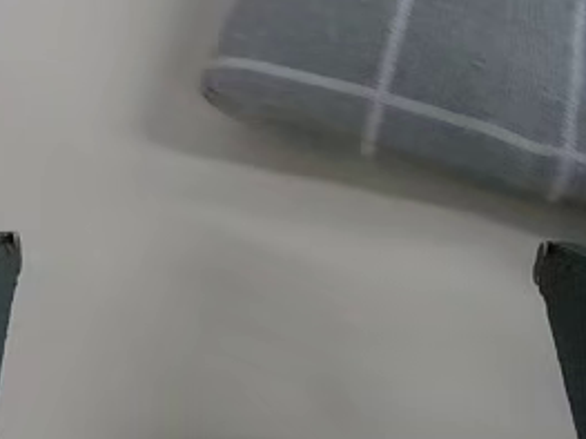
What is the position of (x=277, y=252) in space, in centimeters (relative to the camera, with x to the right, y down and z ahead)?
(-0.3, 0.6, 14.6)

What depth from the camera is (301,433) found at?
12.3 cm

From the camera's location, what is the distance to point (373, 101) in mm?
149

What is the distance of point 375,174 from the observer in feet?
0.523

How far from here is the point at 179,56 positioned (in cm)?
17.5

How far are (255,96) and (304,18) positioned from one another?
18 mm

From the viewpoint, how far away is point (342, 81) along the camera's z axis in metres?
0.150

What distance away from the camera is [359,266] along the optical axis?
0.479 ft

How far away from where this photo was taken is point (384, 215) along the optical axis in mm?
154

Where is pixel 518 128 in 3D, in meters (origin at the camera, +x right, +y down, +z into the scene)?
(0.038, -0.016, 0.153)

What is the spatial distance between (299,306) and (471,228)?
0.036 metres

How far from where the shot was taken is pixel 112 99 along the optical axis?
0.165 meters

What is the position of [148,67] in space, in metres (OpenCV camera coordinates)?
(-0.029, -0.030, 0.172)

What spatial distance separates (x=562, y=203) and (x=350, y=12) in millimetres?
50

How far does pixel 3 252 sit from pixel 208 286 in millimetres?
48

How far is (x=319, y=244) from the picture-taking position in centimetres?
14.8
